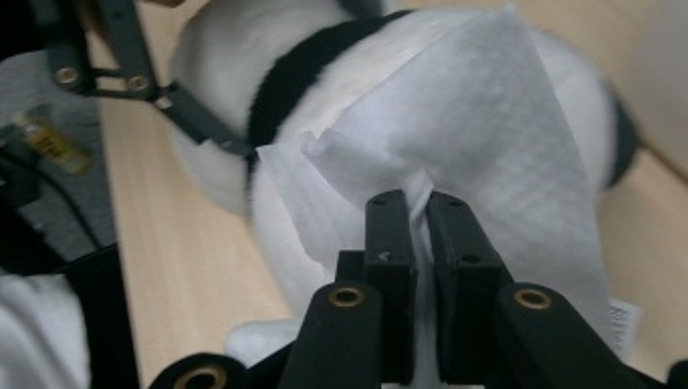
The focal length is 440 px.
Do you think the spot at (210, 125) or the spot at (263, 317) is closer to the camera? The spot at (210, 125).
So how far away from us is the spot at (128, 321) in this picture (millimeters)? 389 mm.
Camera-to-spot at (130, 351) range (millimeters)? 371 mm.
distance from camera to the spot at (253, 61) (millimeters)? 182 mm.
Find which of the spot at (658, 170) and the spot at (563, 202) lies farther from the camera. The spot at (658, 170).
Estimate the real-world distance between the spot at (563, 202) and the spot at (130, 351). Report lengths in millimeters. 371 mm.
